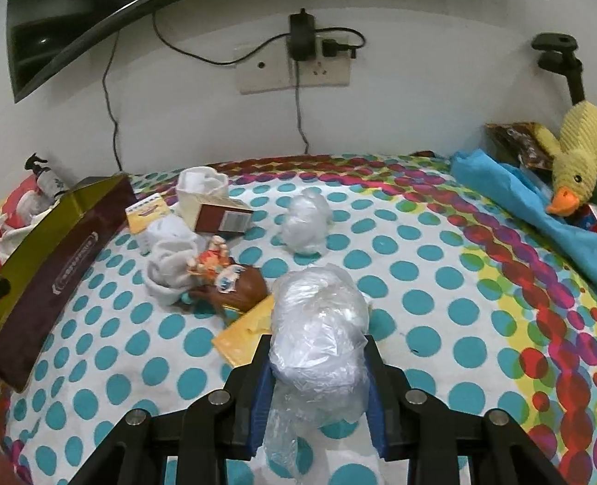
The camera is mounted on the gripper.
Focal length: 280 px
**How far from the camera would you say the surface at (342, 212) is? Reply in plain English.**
The camera sees the surface at (342, 212) at a depth of 30.0 cm.

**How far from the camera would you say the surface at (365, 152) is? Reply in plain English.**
The camera sees the surface at (365, 152) at a depth of 43.9 cm.

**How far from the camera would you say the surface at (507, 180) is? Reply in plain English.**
The camera sees the surface at (507, 180) at a depth of 24.7 cm.

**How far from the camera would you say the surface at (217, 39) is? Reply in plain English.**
The camera sees the surface at (217, 39) at a depth of 35.2 cm.

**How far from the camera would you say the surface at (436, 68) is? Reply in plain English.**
The camera sees the surface at (436, 68) at a depth of 33.1 cm.

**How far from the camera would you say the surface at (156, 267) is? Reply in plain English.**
The camera sees the surface at (156, 267) at a depth of 19.3 cm.

